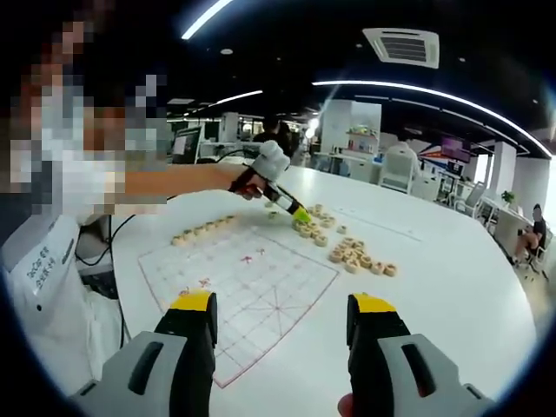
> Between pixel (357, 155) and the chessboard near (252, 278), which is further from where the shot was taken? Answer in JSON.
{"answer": "pixel (357, 155)"}
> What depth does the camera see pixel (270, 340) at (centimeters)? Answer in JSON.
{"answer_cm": 17.0}
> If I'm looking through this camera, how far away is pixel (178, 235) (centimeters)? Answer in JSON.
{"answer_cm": 33.5}
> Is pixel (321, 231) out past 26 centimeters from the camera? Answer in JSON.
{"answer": true}
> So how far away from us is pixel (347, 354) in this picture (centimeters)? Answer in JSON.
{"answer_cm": 14.8}
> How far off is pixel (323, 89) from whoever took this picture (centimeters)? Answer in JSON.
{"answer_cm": 439.2}
